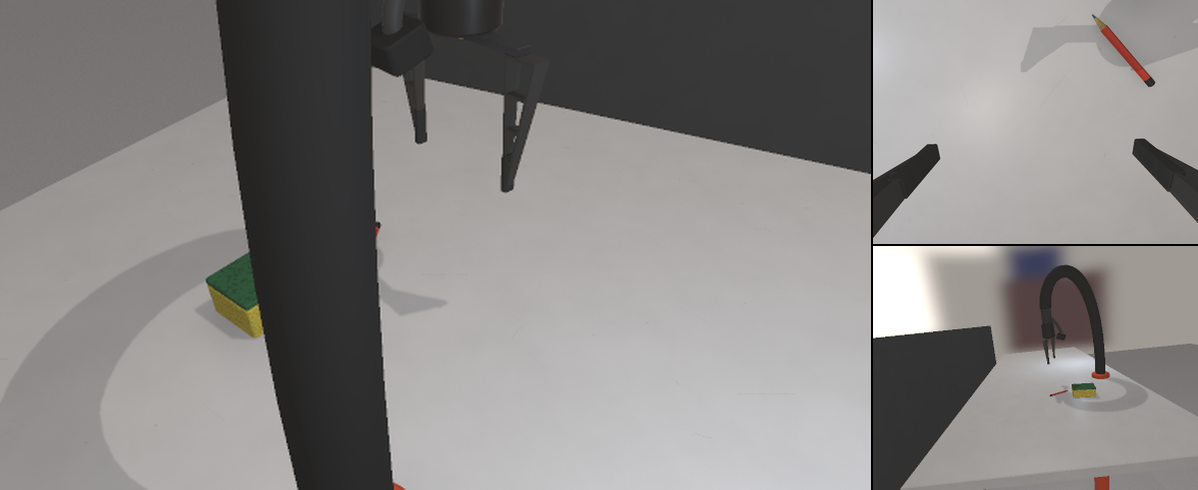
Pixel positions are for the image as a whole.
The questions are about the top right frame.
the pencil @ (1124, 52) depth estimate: 21 centimetres
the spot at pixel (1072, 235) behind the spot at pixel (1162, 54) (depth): 8 centimetres
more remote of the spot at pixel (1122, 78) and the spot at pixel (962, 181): the spot at pixel (962, 181)
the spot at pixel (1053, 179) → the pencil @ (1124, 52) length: 17 centimetres
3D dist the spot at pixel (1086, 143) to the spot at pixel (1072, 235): 15 centimetres
